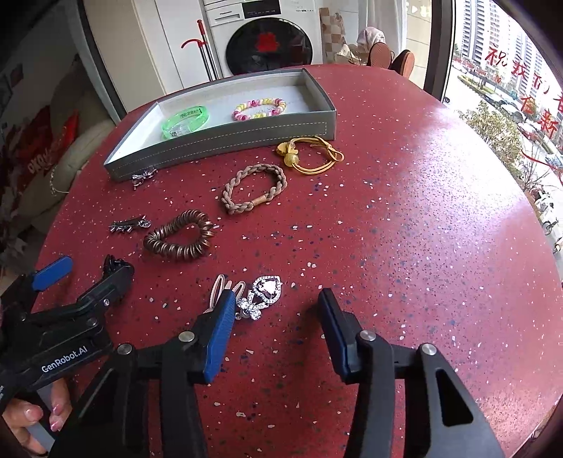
> What distance separates pixel <297, 170> from the camera, in centimetres? A rough figure will do.
Estimated at 19 centimeters.
> camera to pixel <283, 183> distance pls
Give it in centimetres. A rough figure will do.
18 centimeters or so.
> Ranking pixel <347, 401> and pixel <328, 198> by distance from the camera, which comes out farther?
Pixel <328, 198> is the farther one.
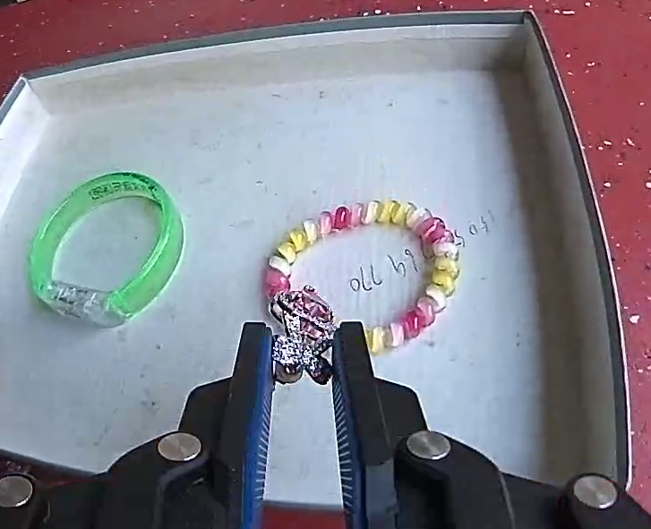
> What distance separates pixel <90, 103> from the camera, in centimetres? A rough figure will do.
Estimated at 30 centimeters.
> camera to pixel <213, 456> distance pls
Give it in centimetres. A rough figure will do.
8 centimeters or so.
> Ranking pixel <37, 318> and pixel <74, 94> by distance from the camera, which comes out farther?
Pixel <74, 94> is the farther one.
